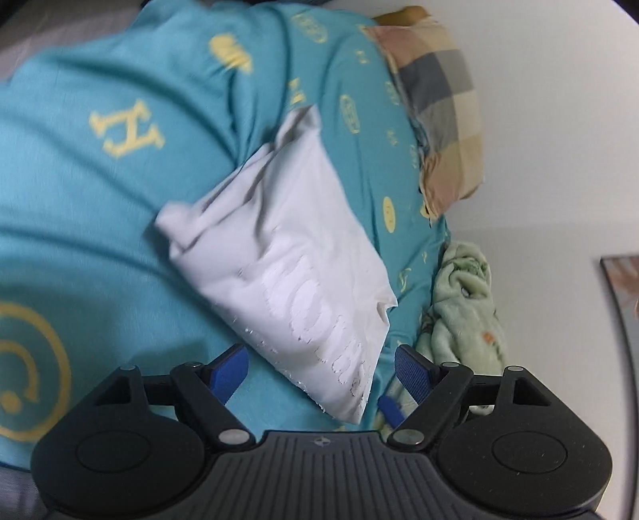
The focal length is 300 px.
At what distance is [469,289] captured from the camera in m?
0.892

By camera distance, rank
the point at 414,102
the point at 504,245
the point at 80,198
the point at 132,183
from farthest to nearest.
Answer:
the point at 504,245 > the point at 414,102 > the point at 132,183 > the point at 80,198

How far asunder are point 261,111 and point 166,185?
0.435 feet

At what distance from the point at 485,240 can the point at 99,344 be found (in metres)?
1.592

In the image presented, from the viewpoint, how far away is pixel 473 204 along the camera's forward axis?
4.389ft

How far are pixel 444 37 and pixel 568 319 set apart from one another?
1159 millimetres

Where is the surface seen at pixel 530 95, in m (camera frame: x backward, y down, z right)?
(-0.844, -0.770, 0.867)

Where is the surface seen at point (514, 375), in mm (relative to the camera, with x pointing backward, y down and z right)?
(-83, 33, 65)

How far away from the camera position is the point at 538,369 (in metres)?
0.847

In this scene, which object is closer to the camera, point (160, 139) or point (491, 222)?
point (160, 139)

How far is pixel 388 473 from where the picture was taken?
0.050 metres

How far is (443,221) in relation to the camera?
3.700 feet

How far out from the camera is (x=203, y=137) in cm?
21.2

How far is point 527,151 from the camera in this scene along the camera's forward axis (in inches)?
40.53

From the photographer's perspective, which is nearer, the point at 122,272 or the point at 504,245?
the point at 122,272

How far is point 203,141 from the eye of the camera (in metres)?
0.212

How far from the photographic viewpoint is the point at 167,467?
0.151 feet

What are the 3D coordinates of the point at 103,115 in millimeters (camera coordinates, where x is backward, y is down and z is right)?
(-137, -110, -146)

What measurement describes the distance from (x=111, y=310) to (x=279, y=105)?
0.264 m

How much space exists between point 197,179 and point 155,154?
41 millimetres

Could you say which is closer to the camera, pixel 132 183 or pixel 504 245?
pixel 132 183

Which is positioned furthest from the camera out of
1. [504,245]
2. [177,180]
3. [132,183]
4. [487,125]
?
[504,245]

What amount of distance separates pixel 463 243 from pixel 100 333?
3.680ft
